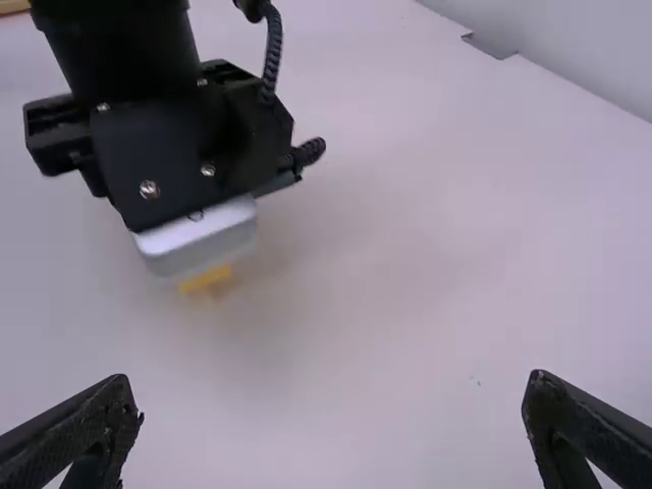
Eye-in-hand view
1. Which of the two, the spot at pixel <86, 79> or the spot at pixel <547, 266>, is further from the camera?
the spot at pixel <547, 266>
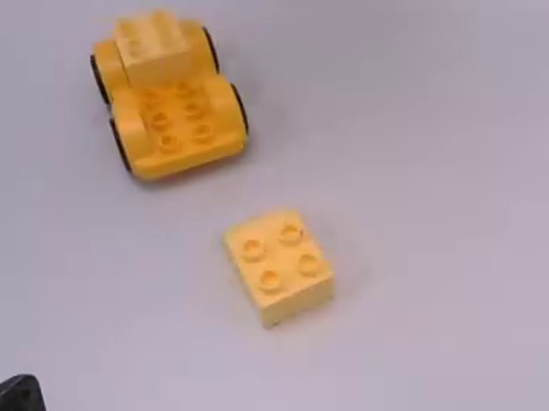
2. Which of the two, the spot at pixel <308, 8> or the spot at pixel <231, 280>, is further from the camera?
the spot at pixel <308, 8>
